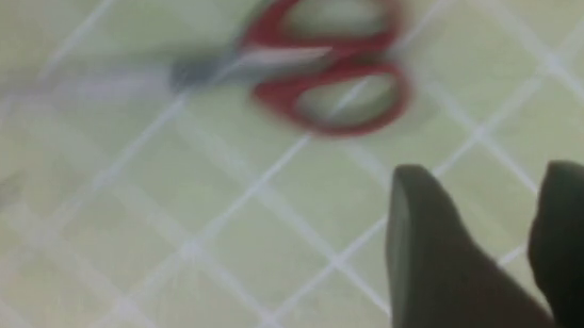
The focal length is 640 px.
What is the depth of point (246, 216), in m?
0.27
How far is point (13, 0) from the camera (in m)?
0.24
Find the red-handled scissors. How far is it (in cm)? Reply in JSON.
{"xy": [286, 64], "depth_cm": 25.2}
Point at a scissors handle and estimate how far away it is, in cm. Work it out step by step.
Position in the image: (281, 96)
Edge pixels: (282, 117), (408, 82)
Size in pixels = √((408 − 282)² + (117 − 82)²) = 131 px
Physical size ≈ 5.2 cm
Distance from the camera = focal length × physical size / size in pixels = 640 × 5.2 / 131 = 25.4 cm
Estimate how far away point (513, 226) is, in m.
0.28
